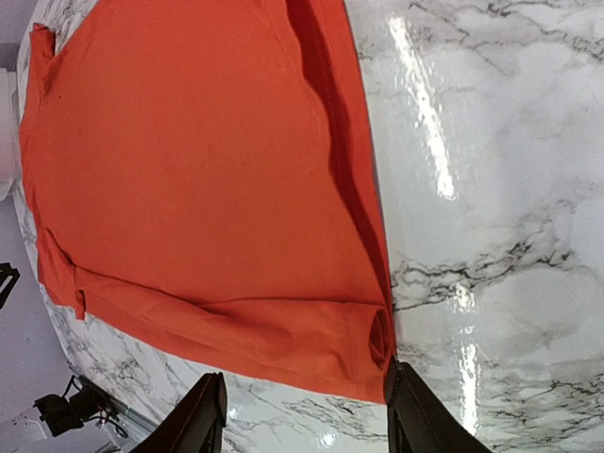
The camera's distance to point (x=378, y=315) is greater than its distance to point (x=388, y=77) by 0.023 m.
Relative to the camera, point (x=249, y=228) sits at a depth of 0.182 m.
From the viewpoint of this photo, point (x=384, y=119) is 0.129 m away.
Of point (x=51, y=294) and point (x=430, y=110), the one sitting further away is point (x=51, y=294).
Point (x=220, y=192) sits 0.187 m from the camera.
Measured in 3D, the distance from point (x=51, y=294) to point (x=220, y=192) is 0.484 m.
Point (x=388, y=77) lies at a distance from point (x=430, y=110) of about 0.023 m.
